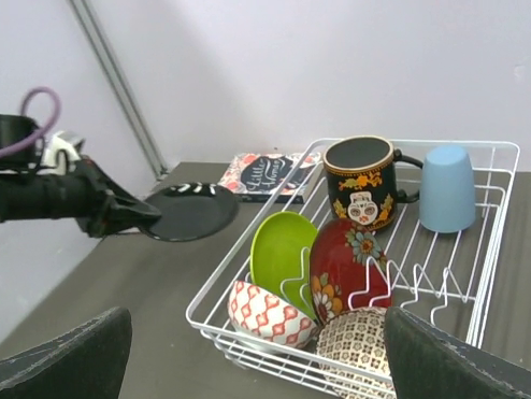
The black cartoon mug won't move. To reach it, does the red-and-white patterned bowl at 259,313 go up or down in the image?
up
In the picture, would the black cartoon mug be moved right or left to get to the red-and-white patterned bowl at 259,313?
left
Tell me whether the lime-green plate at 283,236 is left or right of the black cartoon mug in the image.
left
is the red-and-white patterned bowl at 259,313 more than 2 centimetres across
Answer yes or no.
yes
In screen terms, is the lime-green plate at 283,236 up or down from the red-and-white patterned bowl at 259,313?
up
